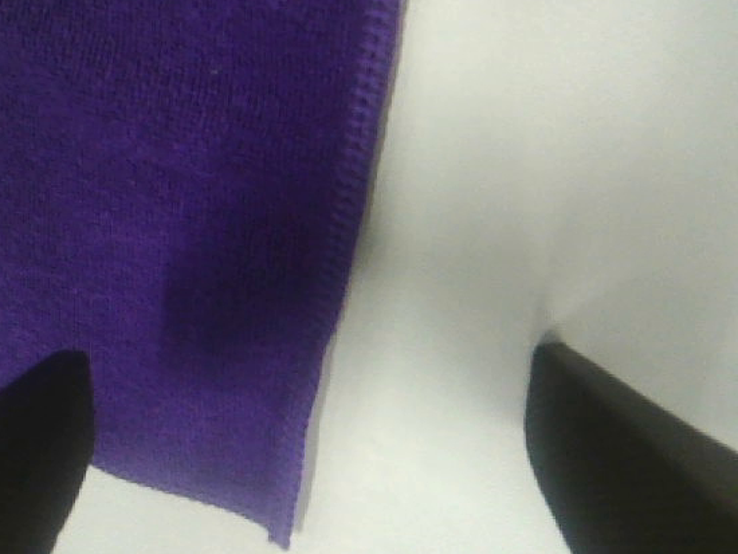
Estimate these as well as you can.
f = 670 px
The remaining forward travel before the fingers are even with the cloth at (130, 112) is 1 in.
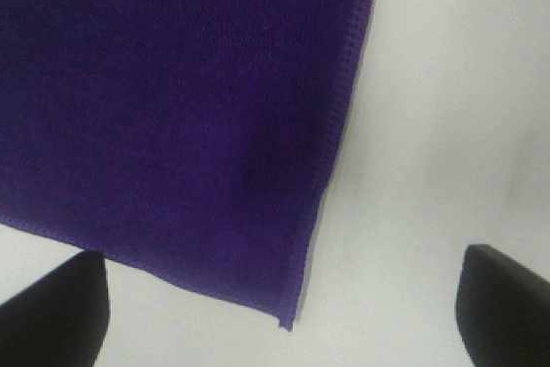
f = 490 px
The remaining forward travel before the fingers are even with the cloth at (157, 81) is 3 in.
